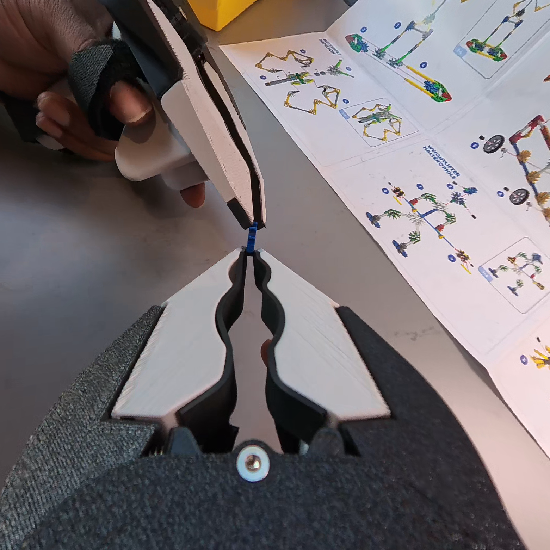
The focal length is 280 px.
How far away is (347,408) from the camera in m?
0.066

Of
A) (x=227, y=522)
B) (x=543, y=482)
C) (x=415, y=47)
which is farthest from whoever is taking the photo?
(x=415, y=47)

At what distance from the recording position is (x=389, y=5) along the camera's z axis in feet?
1.109

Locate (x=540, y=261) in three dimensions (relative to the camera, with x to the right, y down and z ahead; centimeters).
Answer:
(22.6, -1.1, 26.3)

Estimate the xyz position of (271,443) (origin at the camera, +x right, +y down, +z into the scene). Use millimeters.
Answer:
(-3, 91, 151)

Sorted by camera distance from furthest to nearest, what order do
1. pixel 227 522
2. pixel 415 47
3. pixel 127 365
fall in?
1. pixel 415 47
2. pixel 127 365
3. pixel 227 522

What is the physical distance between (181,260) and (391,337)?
15.0 centimetres

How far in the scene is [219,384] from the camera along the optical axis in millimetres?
69

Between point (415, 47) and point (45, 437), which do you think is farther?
point (415, 47)

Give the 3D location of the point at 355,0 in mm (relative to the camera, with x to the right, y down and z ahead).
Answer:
(109, -384, 418)

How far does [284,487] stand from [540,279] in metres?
0.300

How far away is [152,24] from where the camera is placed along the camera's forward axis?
0.107 meters

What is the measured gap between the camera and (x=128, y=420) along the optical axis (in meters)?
0.060

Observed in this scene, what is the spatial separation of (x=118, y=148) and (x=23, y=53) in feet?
0.229

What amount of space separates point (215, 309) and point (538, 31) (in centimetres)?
37.7

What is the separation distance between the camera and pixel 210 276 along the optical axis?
110 mm

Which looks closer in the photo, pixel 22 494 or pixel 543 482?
pixel 22 494

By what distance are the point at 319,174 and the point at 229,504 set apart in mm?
244

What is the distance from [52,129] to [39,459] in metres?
0.179

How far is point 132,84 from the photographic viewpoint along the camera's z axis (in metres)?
0.125

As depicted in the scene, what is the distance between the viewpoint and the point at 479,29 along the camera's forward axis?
29.7 centimetres

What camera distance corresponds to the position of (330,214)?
0.765 ft

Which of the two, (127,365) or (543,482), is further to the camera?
(543,482)
